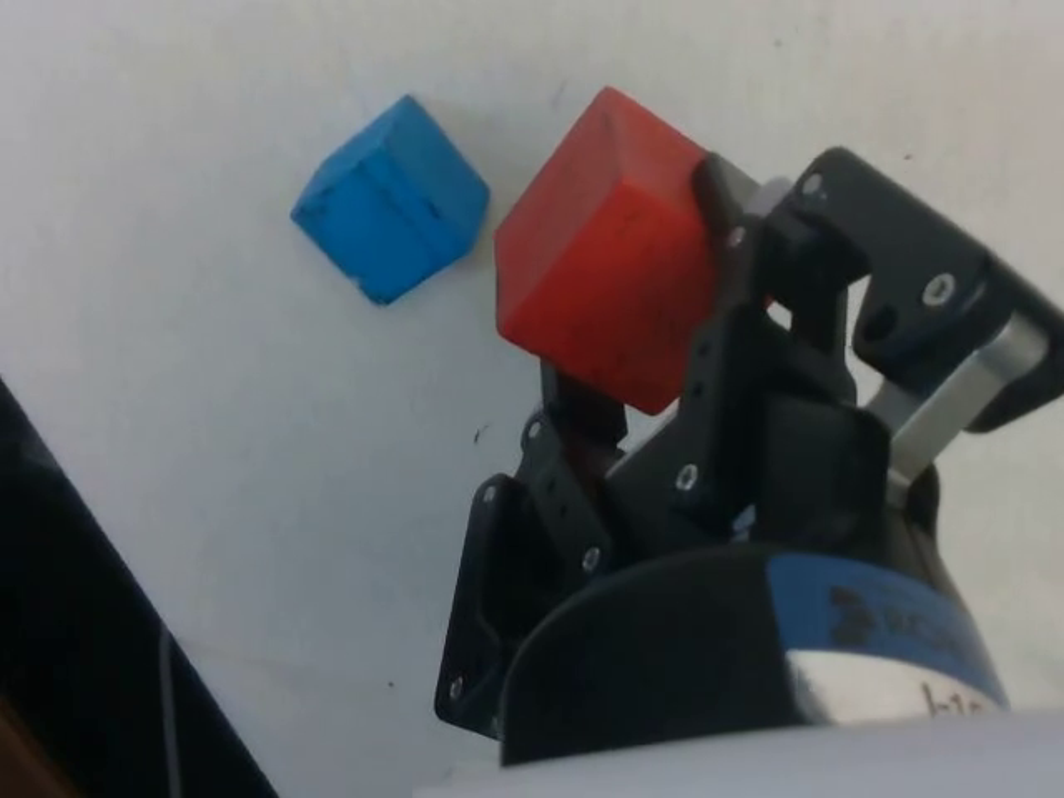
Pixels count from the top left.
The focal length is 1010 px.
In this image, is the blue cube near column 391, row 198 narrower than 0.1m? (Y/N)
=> Y
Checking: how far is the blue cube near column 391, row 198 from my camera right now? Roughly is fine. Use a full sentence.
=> The distance from the camera to the blue cube near column 391, row 198 is 36cm.
